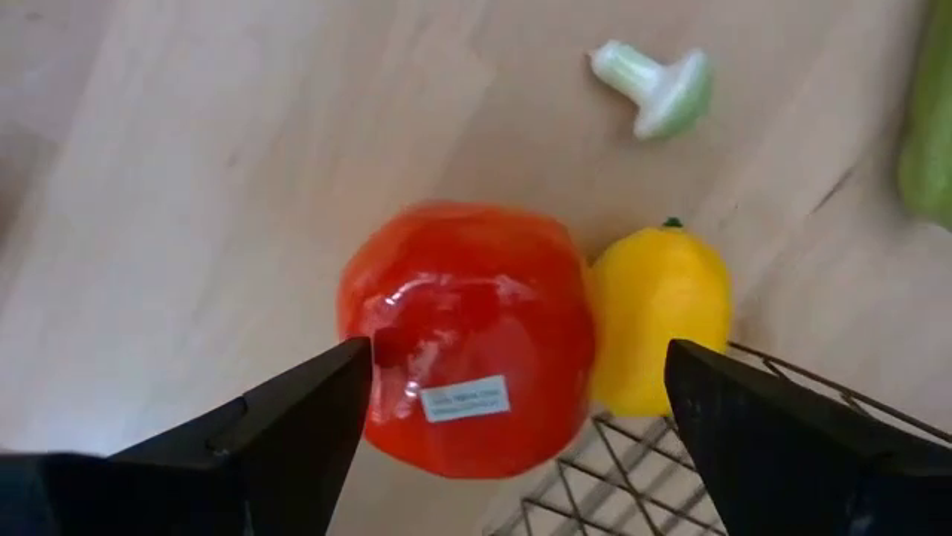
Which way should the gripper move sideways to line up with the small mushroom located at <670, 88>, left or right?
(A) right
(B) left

A

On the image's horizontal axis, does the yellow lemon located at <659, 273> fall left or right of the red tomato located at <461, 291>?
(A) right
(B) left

A

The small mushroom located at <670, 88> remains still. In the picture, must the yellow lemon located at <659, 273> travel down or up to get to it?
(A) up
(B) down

A

